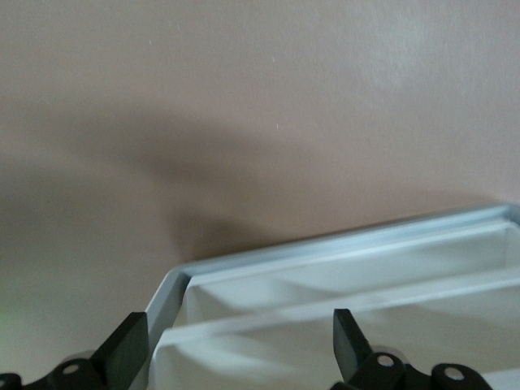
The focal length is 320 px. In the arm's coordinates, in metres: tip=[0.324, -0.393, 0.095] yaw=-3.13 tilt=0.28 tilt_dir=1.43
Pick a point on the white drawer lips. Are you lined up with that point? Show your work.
White drawer lips: at (341, 280)
Spot straight below the gripper: (255, 227)
Offset right in the picture ~ 0.066 m
Offset up in the picture ~ -0.027 m
Picture right, in the arm's axes = (cos(yaw), sin(yaw)) = (cos(-3.13), sin(-3.13)) = (-1.000, -0.012)
Picture up, in the arm's axes = (-sin(yaw), cos(yaw)) = (0.012, -1.000)
Move = offset right * picture right + offset up * picture up = 0.066 * (-1.000, -0.012) + (-0.027) * (0.012, -1.000) = (-0.066, 0.026) m
New position = tip + move = (0.324, -0.393) + (-0.066, 0.026) = (0.258, -0.367) m
Length of the move = sqrt((-0.066)**2 + 0.026**2) = 0.071 m
Lined up (within 0.02 m)? 0.071 >= 0.02, so no
